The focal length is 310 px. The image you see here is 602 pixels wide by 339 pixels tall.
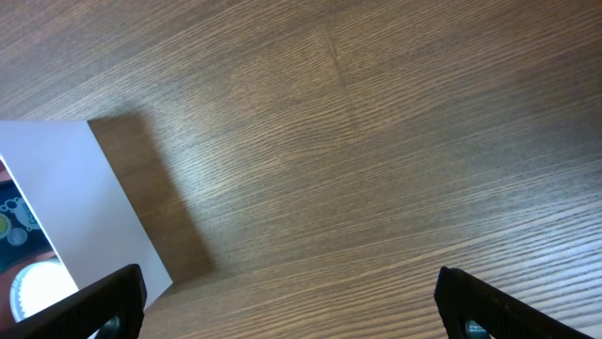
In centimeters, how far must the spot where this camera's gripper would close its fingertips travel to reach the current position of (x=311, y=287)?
22.0

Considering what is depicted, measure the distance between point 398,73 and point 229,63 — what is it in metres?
0.149

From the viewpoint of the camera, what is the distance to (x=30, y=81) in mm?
308

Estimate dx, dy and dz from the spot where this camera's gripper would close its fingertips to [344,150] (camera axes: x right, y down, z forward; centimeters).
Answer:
(4.2, -5.1, 17.8)

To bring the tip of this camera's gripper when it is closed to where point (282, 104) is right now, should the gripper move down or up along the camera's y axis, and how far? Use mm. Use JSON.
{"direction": "up", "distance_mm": 93}

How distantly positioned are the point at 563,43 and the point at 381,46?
0.454 feet

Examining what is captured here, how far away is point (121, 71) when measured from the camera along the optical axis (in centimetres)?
29.2

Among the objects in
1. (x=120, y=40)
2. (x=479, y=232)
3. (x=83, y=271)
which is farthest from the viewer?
(x=120, y=40)

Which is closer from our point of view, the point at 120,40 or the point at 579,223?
the point at 579,223

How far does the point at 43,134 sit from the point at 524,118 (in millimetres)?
400

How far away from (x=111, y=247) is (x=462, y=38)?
348 millimetres

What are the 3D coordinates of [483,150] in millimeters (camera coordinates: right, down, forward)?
(156, -15, 256)

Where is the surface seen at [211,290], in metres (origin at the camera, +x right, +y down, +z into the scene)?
(-0.090, 0.126, 0.315)

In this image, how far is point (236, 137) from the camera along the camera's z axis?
0.285 meters

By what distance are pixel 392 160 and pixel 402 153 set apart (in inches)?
0.40

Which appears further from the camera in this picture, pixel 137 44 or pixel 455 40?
pixel 137 44

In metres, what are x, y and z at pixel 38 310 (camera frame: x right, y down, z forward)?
(-0.215, 0.117, 0.250)

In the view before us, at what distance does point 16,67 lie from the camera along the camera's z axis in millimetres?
308

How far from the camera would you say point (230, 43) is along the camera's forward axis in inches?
10.74

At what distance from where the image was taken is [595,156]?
0.801 feet

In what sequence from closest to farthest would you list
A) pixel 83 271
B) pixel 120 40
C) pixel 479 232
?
pixel 83 271
pixel 479 232
pixel 120 40

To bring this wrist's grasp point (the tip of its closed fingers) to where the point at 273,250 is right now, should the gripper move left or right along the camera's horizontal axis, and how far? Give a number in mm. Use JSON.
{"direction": "left", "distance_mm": 24}

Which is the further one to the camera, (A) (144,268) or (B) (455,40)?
(A) (144,268)

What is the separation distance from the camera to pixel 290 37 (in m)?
0.265

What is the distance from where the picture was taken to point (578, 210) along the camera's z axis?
0.827 ft

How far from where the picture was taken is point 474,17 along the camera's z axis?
241 millimetres

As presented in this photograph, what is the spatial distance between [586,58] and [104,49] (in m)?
0.414
